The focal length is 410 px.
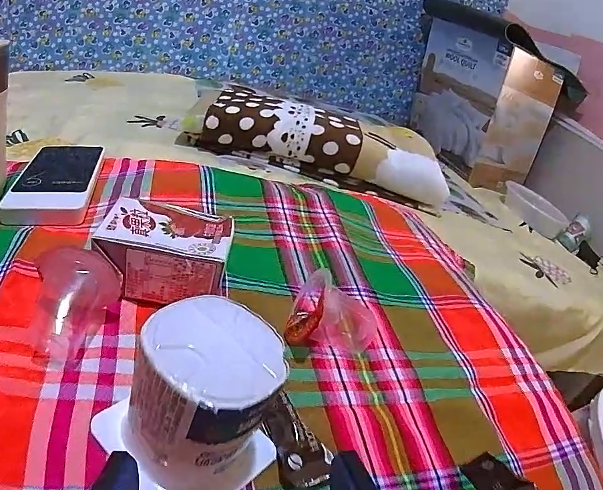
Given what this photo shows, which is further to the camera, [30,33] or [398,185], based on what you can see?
[30,33]

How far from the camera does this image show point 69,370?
0.158 metres

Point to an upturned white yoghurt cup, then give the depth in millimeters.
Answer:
(209, 391), 107 millimeters

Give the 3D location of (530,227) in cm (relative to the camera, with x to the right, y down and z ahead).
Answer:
(64.0, -8.6, 103.2)

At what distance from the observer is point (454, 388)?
23.0cm

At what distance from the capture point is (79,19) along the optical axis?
1.010 m

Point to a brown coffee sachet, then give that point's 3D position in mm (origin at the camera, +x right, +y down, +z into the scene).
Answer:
[296, 445], at (-1, 85, 160)

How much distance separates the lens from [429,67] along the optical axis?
1329 mm

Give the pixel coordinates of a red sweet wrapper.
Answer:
(306, 311)

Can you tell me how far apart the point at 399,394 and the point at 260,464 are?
95 mm

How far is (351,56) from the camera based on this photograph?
133.9 cm

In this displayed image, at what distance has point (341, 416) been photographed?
0.615ft

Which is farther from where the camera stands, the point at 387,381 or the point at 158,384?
the point at 387,381

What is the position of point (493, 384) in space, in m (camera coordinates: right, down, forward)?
(0.133, 0.084, 0.246)

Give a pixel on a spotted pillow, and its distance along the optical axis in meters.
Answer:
(282, 127), 0.710 meters

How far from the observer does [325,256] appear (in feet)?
1.012

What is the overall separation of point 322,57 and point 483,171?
0.630 meters

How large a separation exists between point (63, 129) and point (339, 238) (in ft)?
2.005

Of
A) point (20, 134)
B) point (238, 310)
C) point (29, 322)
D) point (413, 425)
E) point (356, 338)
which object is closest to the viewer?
point (238, 310)

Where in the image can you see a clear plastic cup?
(72, 298)

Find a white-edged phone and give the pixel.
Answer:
(55,181)

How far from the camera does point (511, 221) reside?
1023 mm

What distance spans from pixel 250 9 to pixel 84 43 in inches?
20.46
